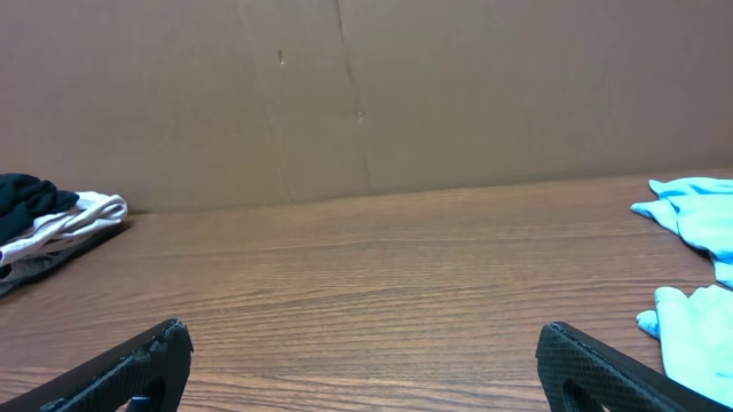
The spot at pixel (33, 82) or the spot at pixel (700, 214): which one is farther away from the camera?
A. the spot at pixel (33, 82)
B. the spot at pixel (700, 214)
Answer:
A.
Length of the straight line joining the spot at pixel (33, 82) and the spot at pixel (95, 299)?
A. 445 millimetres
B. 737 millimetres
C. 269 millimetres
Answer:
A.
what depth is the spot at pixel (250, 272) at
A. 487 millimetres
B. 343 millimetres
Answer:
A.
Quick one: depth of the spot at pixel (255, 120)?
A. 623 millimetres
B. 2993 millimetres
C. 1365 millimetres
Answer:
A.
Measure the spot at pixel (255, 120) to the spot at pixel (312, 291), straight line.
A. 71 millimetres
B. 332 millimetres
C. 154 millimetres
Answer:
B.
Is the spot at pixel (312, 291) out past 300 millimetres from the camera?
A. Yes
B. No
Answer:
A.
